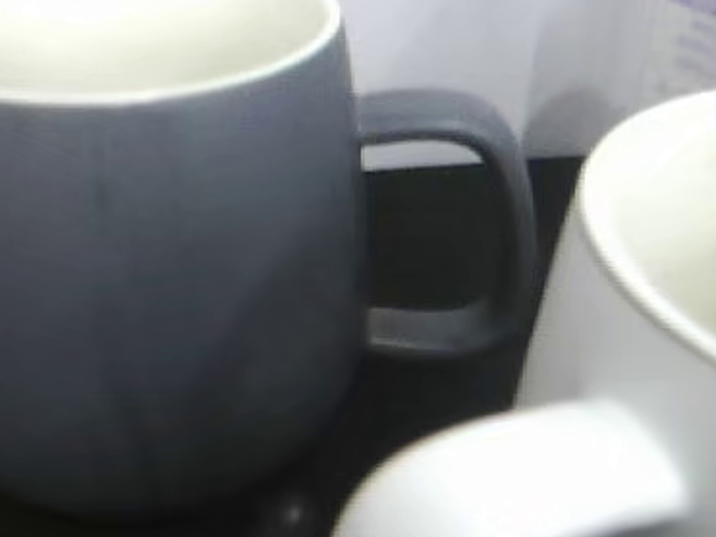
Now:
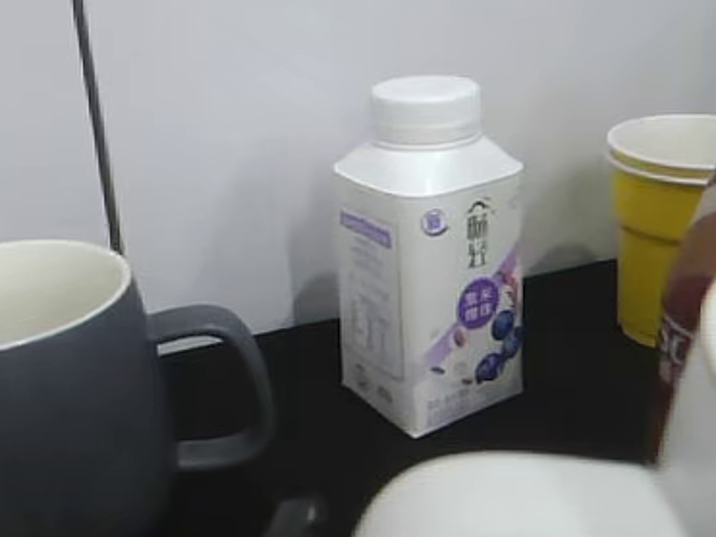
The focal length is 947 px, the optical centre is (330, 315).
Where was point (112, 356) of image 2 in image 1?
[299, 150]
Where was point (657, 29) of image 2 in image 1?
out of view
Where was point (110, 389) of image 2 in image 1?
[287, 208]
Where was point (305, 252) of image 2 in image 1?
[557, 54]
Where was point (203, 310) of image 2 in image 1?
[448, 98]
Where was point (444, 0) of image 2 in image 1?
out of view
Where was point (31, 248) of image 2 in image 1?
out of view
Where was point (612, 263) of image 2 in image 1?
out of view
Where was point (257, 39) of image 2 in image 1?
out of view
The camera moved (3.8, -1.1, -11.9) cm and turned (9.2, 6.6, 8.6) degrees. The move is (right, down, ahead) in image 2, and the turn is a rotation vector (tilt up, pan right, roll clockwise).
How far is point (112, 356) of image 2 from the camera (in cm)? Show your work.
Same point in image 1: (299, 150)
Lens distortion: small
Corrected for the turn = (299, 150) rotated by (-9.2, -6.6, -8.6) degrees = (177, 317)
Parallax in x = 177 - 112 = 65 px
Pixels from centre = 177 - 330 = -153 px
Depth = (focal length · move right - pixels from centre · move ahead) / parallax = (947 · 3.8 - (-153) · (-11.9)) / 65 = (3598.6 - 1820.7) / 65 = 1777.9 / 65 = 27.4 cm
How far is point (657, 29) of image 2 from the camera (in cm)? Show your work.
Same point in image 1: out of view, so can't triangulate
Depth ≈ 45.4 cm
